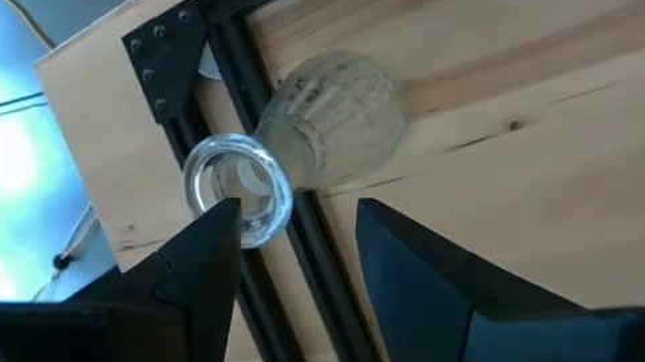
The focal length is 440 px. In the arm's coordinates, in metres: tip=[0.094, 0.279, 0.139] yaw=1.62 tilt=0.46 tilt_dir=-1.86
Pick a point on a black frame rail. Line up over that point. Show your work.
Black frame rail: pixel (206, 19)
Where the gripper would land: (394, 130)
Gap right in the image ≈ -0.107 m
Gap up in the image ≈ 0.060 m
Image right, in the arm's axes = (cos(yaw), sin(yaw)) = (cos(1.62), sin(1.62)) = (-0.049, 0.999)
Image up, in the arm's axes = (-sin(yaw), cos(yaw)) = (-0.999, -0.049)
Move = gap right × image right + gap up × image up = -0.107 × (-0.049, 0.999) + 0.060 × (-0.999, -0.049) = (-0.055, -0.110) m
Goal = tip + move = (0.094, 0.279) + (-0.055, -0.110) = (0.039, 0.169) m
Distance to move = √((-0.055)² + (-0.110)²) = 0.123 m
Already lined up (within 0.02 m)? 0.123 ≥ 0.02, so no
